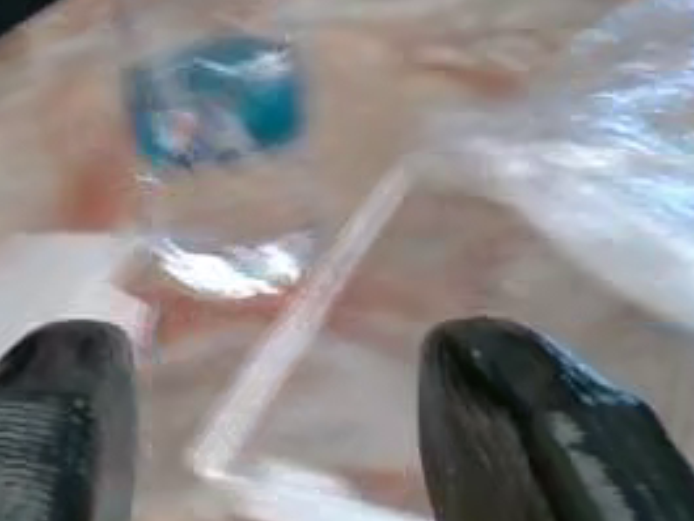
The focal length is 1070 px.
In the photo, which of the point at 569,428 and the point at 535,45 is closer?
the point at 569,428

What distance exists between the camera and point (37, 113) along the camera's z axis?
19.23 inches

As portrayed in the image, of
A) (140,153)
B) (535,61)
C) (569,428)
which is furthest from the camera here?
(535,61)

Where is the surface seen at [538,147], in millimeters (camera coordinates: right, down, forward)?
(62, -37, 366)

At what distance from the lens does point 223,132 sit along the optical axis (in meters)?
0.316

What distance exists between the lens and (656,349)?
26.4 centimetres

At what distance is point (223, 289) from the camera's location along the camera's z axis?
311mm

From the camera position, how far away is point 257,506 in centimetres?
23.0

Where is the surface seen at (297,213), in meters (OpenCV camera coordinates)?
(-0.016, -0.014, 0.336)

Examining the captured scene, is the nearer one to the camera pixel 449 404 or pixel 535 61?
pixel 449 404

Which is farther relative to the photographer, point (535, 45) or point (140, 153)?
point (535, 45)

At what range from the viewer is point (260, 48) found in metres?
0.311

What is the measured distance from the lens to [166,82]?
0.306 metres

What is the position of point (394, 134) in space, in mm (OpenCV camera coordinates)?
(16, -45, 394)

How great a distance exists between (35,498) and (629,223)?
0.273 m

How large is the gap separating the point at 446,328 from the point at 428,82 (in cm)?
35.7

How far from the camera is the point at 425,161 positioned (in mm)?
370

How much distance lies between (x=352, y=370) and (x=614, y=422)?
0.640ft

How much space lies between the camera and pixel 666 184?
33.3 cm

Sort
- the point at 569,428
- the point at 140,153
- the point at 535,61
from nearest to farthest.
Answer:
the point at 569,428
the point at 140,153
the point at 535,61

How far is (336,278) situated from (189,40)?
8.0 cm

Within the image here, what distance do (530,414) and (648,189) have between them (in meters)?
0.267

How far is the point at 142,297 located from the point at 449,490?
0.738 feet
